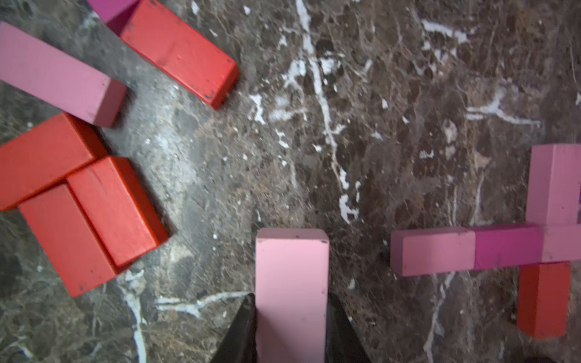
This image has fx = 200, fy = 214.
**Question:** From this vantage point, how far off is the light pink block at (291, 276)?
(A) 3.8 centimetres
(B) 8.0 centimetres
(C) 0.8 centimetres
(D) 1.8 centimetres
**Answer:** (B)

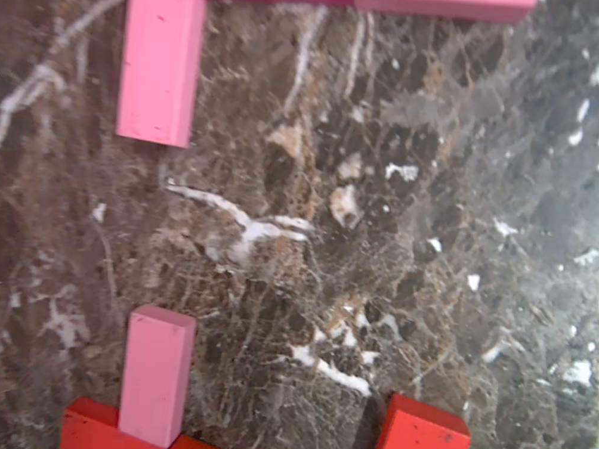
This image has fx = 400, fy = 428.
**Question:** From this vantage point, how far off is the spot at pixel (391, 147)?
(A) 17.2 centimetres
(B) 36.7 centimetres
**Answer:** (A)

